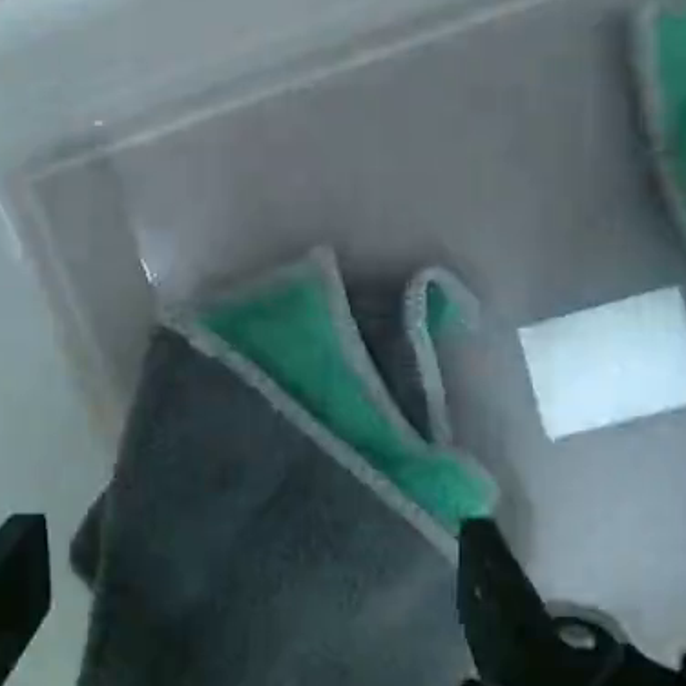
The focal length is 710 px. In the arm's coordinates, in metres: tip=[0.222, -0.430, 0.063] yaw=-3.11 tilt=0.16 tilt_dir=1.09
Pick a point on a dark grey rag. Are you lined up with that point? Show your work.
Dark grey rag: pixel (272, 551)
Spot straight below the gripper: (265, 496)
Error right in the image: about 0.003 m
Error up in the image: about -0.012 m
Image right, in the arm's axes = (cos(yaw), sin(yaw)) = (cos(-3.11), sin(-3.11)) = (-1.000, -0.032)
Image up, in the arm's axes = (-sin(yaw), cos(yaw)) = (0.032, -1.000)
Move = error right * image right + error up * image up = 0.003 * (-1.000, -0.032) + (-0.012) * (0.032, -1.000) = (-0.003, 0.012) m
Goal = tip + move = (0.222, -0.430) + (-0.003, 0.012) = (0.219, -0.418) m
Length of the move = sqrt((-0.003)^2 + 0.012^2) = 0.012 m
Lined up (within 0.02 m)? 0.012 < 0.02, so yes
